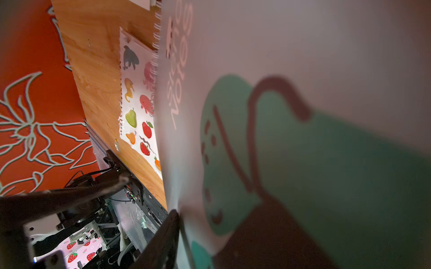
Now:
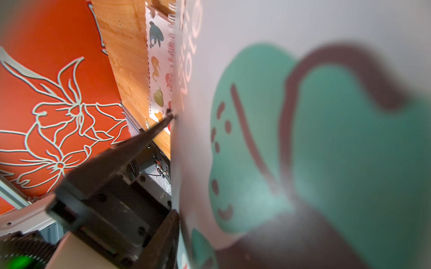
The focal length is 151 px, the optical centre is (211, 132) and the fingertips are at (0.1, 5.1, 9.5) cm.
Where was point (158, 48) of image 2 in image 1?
[132, 71]
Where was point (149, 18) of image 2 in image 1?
[123, 42]
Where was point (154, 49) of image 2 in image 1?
[128, 71]
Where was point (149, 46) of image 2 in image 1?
[122, 68]
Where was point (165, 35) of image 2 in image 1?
[142, 59]
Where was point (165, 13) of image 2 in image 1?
[141, 39]
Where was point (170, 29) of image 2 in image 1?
[155, 55]
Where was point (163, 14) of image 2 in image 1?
[139, 41]
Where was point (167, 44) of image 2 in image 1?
[143, 68]
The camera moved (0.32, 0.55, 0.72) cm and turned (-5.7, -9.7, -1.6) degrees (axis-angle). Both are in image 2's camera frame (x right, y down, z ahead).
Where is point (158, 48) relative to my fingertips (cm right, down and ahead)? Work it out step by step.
In image 1: (132, 71)
Lens distortion: small
Corrected for the turn = (132, 71) rotated by (5.7, 9.7, 1.6) degrees = (161, 56)
Shift in y = 56 - 48 = 8 px, too small to triangulate
Estimated depth: about 21.8 cm
Right of the camera: about -7.7 cm
Down from the camera: about -11.2 cm
From the fingertips = (right, down, depth) - fingertips = (-7.7, -11.2, 21.8) - (0.1, 5.1, 9.5) = (-7.8, -16.3, 12.3) cm
Between the fingers? no
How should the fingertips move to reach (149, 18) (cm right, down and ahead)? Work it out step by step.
In image 1: (123, 42)
Lens distortion: small
Corrected for the turn = (123, 42) rotated by (5.7, 9.7, 1.6) degrees = (153, 27)
Shift in y = 27 - 18 = 9 px, too small to triangulate
Estimated depth: about 21.0 cm
Right of the camera: about -8.7 cm
Down from the camera: about -14.8 cm
From the fingertips = (right, down, depth) - fingertips = (-8.7, -14.8, 21.0) - (0.1, 5.1, 9.5) = (-8.8, -19.9, 11.5) cm
Between the fingers? no
